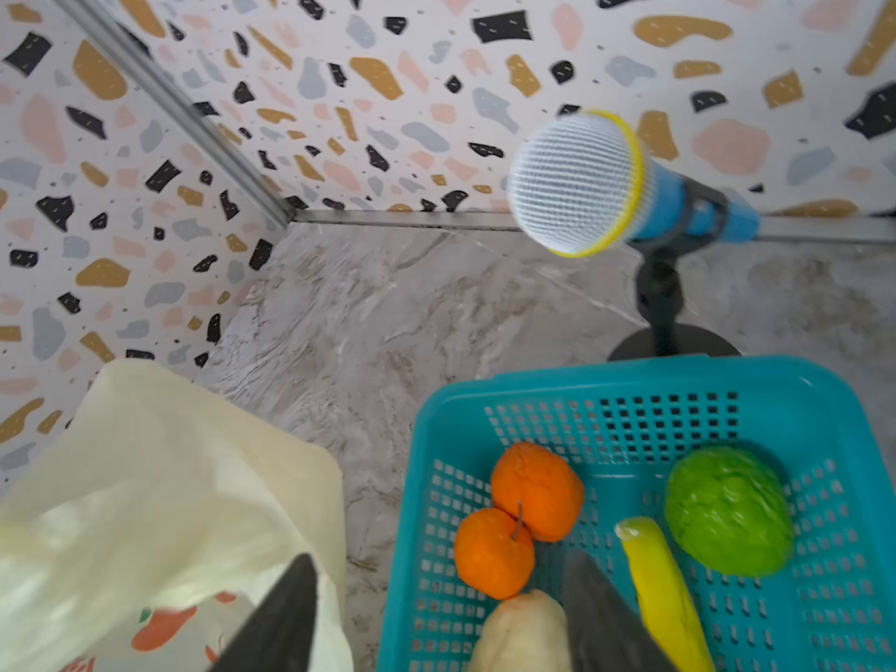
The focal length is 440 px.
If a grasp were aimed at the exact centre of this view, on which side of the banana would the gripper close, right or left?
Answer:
left
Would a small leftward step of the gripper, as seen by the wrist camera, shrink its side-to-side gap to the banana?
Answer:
no
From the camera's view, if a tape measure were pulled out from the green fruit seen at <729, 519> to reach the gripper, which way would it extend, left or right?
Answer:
left
